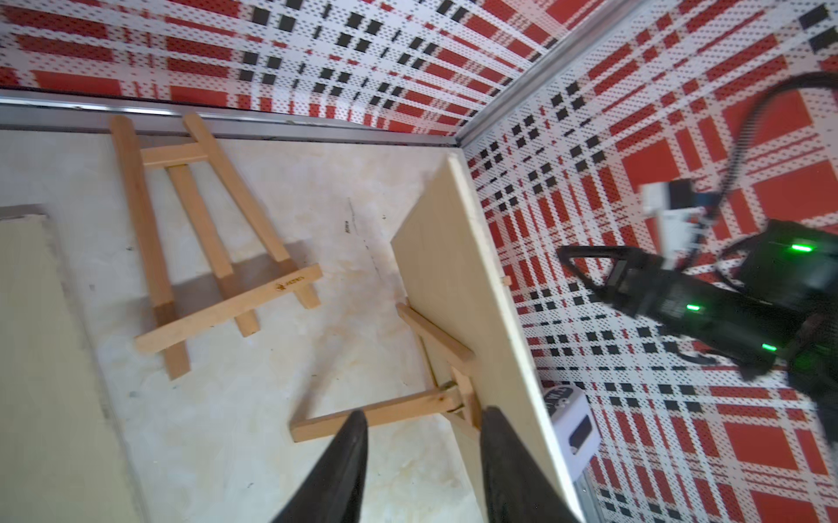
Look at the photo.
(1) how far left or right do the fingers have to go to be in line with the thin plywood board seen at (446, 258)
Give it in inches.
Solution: Right by 0.8 in
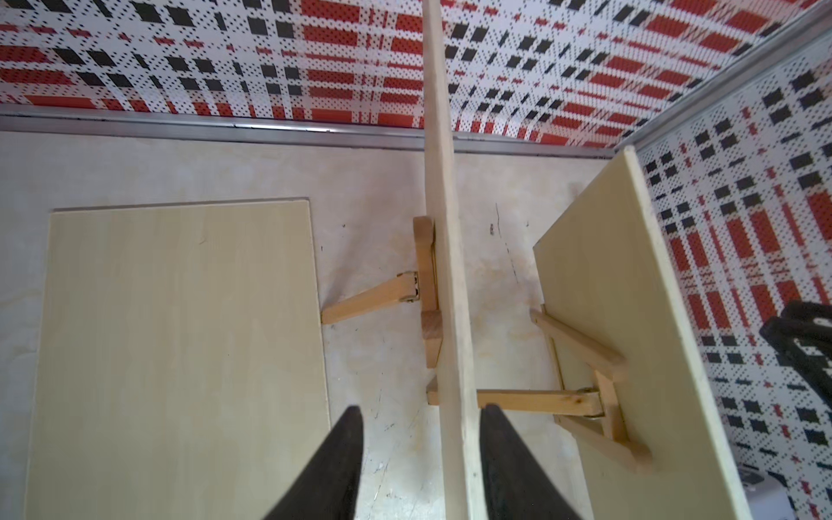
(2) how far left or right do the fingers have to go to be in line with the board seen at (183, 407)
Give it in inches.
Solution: Left by 11.1 in
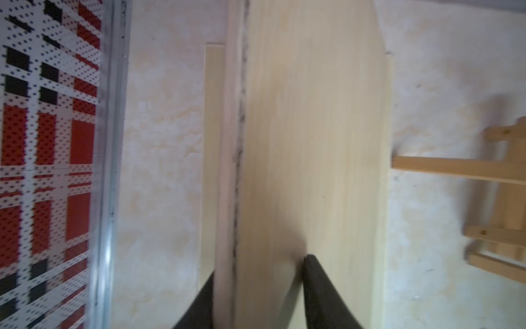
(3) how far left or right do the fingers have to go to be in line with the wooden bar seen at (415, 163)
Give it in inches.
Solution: Right by 8.4 in
